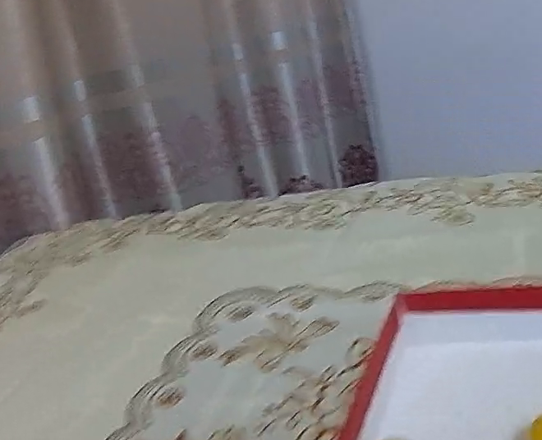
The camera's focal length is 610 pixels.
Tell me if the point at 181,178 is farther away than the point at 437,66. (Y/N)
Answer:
N.
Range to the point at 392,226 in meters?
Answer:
0.54 m.
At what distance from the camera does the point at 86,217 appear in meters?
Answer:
1.01 m.
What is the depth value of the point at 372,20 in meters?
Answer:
1.31 m.
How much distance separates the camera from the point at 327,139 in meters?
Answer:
1.42 m.
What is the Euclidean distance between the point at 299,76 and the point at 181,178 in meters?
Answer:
0.38 m.
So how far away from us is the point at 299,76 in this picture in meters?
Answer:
1.30 m.
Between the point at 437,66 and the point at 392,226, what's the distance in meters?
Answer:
0.83 m.
